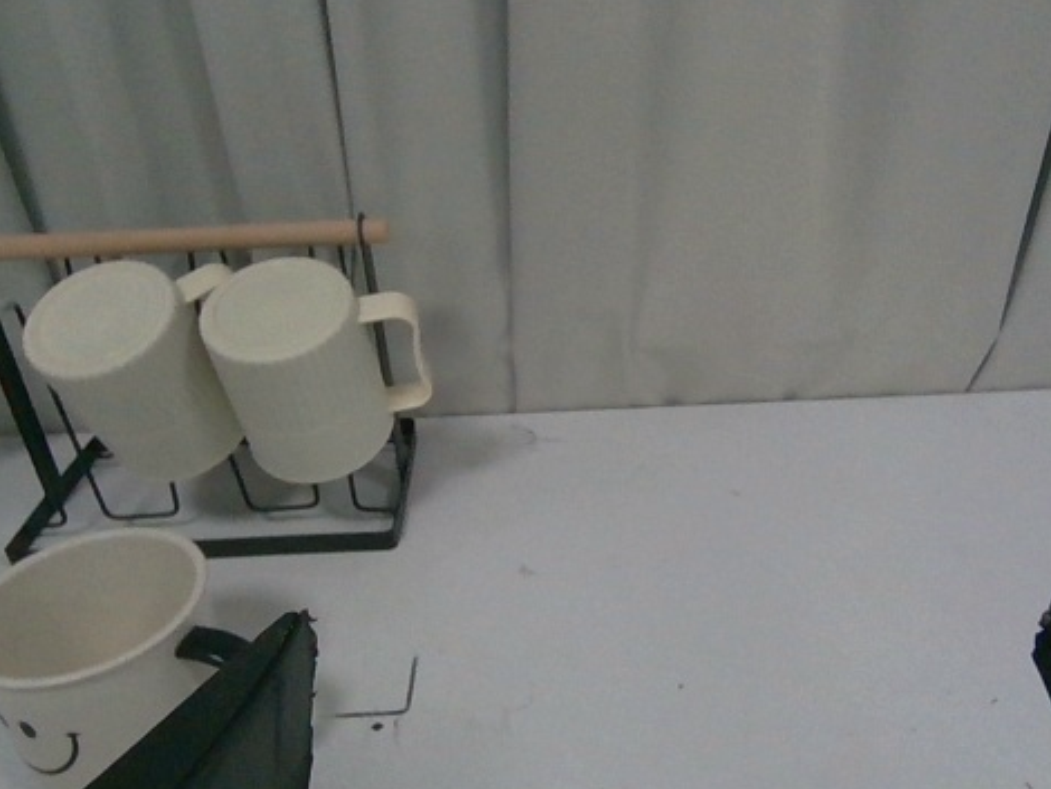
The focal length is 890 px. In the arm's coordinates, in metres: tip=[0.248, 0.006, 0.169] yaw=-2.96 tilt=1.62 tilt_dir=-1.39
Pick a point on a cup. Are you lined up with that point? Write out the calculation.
Cup: at (79, 644)
Going straight down, the gripper lands: below the picture
Offset right in the picture ≈ -0.232 m
Offset up in the picture ≈ 0.222 m
Picture right, in the arm's axes = (cos(yaw), sin(yaw)) = (cos(-2.96), sin(-2.96)) = (-0.984, -0.181)
Picture up, in the arm's axes = (-sin(yaw), cos(yaw)) = (0.181, -0.984)
Move = offset right × picture right + offset up × picture up = -0.232 × (-0.984, -0.181) + 0.222 × (0.181, -0.984) = (0.268, -0.176) m
Goal = tip + move = (0.248, 0.006) + (0.268, -0.176) = (0.516, -0.170) m
Distance to move = √(0.268² + (-0.176)²) = 0.321 m
Lined up (within 0.02 m)? 0.321 ≥ 0.02, so no
